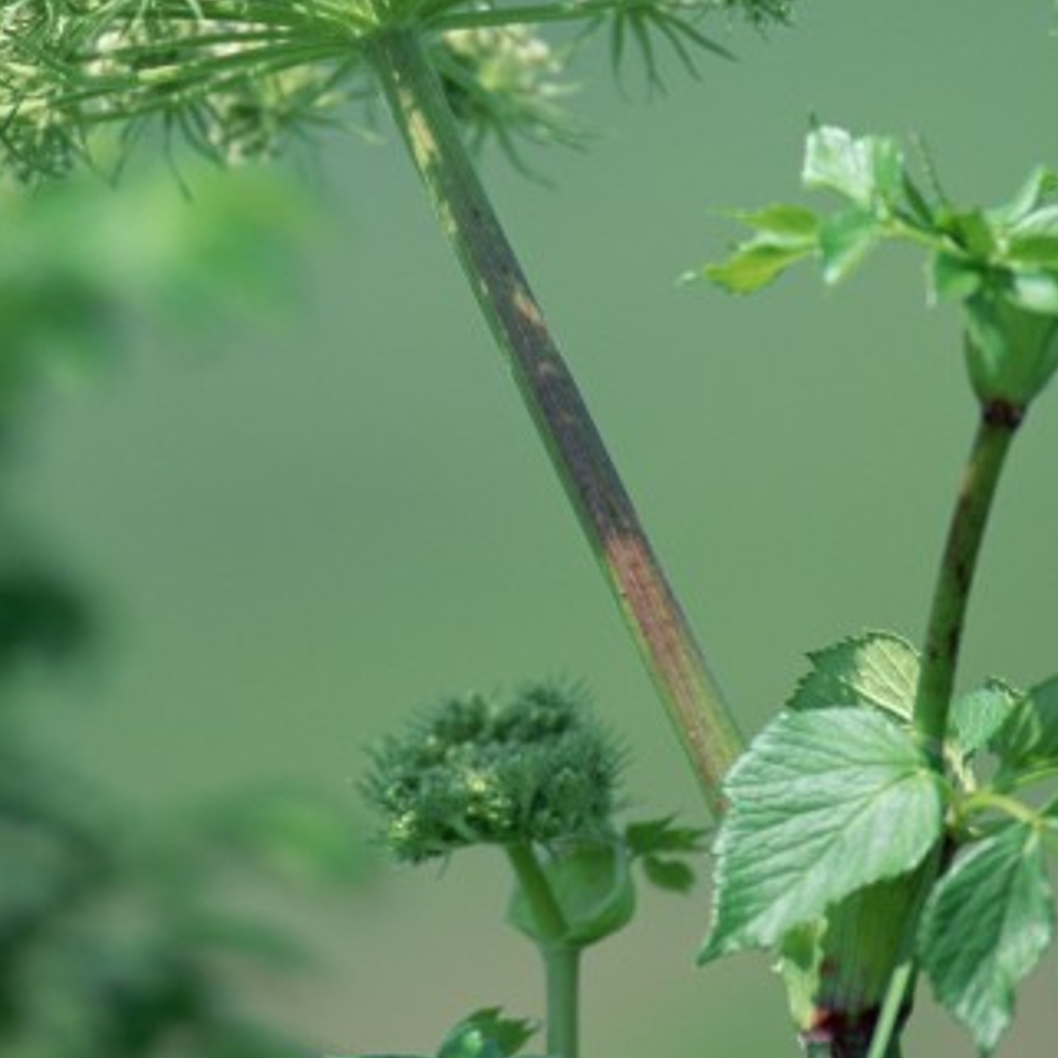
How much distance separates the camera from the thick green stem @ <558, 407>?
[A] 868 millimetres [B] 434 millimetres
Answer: [A]
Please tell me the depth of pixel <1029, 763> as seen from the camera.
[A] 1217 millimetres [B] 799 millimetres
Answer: [B]
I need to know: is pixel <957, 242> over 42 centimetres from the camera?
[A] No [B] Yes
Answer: [B]
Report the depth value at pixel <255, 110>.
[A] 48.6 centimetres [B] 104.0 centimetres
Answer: [B]
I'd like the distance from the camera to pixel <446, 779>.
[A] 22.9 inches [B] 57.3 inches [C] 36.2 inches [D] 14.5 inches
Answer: [C]
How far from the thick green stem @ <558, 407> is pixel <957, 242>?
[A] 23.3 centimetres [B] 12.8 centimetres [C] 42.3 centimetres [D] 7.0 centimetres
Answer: [B]
